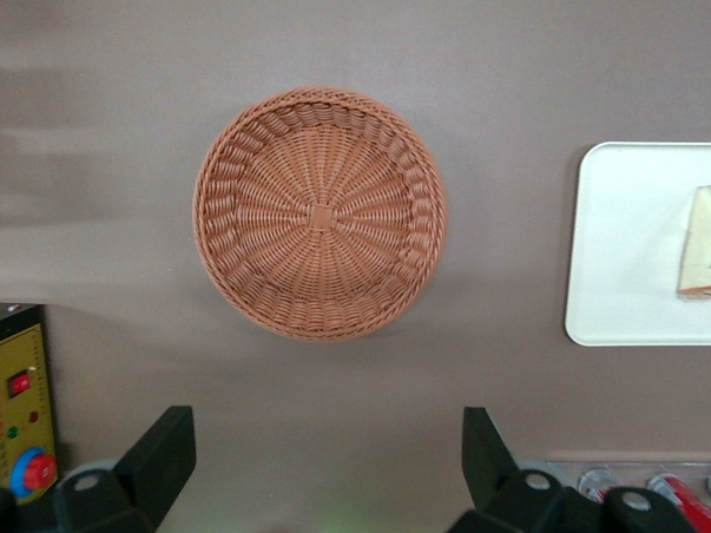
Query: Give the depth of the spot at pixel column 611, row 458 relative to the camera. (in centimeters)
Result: 64.6 cm from the camera.
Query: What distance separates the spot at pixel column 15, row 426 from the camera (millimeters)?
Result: Maybe 564 mm.
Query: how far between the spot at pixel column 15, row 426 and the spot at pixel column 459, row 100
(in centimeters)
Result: Approximately 67.0 cm.
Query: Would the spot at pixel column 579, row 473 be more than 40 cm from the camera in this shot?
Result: Yes.
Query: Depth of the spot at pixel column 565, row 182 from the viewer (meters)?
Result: About 0.571 m.
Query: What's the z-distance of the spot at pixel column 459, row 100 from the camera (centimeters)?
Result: I'd estimate 55.4 cm.
